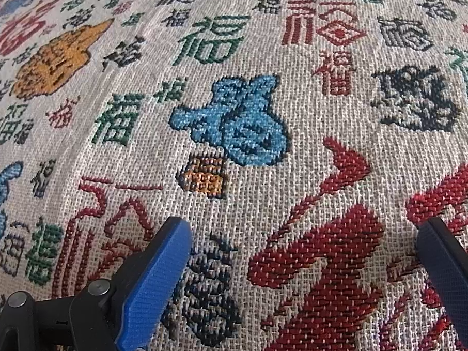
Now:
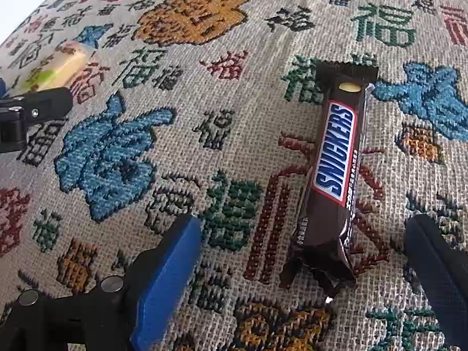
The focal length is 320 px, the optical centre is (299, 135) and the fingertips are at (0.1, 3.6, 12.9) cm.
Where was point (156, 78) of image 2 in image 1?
[17, 133]
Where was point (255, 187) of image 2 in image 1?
[58, 230]
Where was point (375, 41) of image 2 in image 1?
[192, 61]
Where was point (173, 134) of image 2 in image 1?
[19, 186]
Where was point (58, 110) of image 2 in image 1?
out of view
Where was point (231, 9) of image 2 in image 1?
[81, 52]
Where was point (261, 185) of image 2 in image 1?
[62, 228]
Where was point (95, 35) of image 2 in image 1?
out of view
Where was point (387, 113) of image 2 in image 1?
[176, 145]
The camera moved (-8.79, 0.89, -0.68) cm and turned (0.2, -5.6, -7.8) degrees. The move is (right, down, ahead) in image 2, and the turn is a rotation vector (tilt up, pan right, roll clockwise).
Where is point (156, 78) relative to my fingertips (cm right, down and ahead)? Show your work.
Same point in image 1: (17, 133)
Lens distortion: too large to triangulate
Depth by eye ~ 17.9 cm
Right of the camera ~ -8.7 cm
Down from the camera ~ -3.5 cm
From the fingertips = (right, down, depth) - fingertips = (-8.7, -3.5, 17.9) - (0.1, 3.6, 12.9) = (-8.8, -7.1, 5.0) cm
Would closing now pinch that exact spot? no
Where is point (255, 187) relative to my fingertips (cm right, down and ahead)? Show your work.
Same point in image 1: (58, 230)
Lens distortion: too large to triangulate
Depth by eye ~ 13.0 cm
Right of the camera = (x - centre x) * depth / focal length = (255 - 299) * 13.0 / 320 = -1.8 cm
Down from the camera = (y - centre y) * depth / focal length = (187 - 135) * 13.0 / 320 = 2.1 cm
From the fingertips = (right, down, depth) - fingertips = (-1.8, 2.1, 13.0) - (0.1, 3.6, 12.9) = (-1.9, -1.5, 0.1) cm
Would closing now pinch that exact spot? maybe
